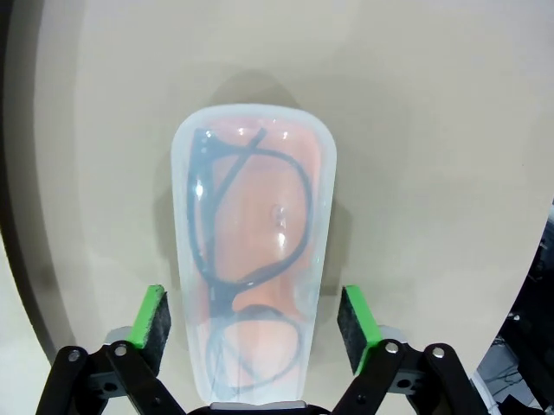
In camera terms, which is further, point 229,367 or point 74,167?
point 229,367

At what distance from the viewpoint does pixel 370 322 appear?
0.354 feet

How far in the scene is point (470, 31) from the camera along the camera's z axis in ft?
0.358

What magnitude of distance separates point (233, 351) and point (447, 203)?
0.137 meters

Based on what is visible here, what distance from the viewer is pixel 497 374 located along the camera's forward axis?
4.240ft

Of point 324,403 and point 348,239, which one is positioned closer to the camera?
point 348,239

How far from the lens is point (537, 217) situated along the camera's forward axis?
145 millimetres

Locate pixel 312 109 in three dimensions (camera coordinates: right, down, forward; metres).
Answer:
(0.015, -0.043, 0.124)

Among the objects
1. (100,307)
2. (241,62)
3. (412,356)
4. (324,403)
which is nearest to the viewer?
(412,356)

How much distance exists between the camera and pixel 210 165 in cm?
12.5

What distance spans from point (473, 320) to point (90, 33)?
0.272 meters

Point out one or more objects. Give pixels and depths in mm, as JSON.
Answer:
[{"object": "pink case", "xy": [251, 215], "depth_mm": 132}, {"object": "bench", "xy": [415, 130], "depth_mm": 128}]

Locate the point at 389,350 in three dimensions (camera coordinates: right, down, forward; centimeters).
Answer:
(3.6, 4.5, 9.1)

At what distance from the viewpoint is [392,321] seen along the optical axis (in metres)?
0.167

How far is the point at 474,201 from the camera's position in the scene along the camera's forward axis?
14.0 cm

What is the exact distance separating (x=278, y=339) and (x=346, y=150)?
0.103 metres

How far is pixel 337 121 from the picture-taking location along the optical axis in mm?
126

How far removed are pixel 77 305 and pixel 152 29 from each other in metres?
0.161
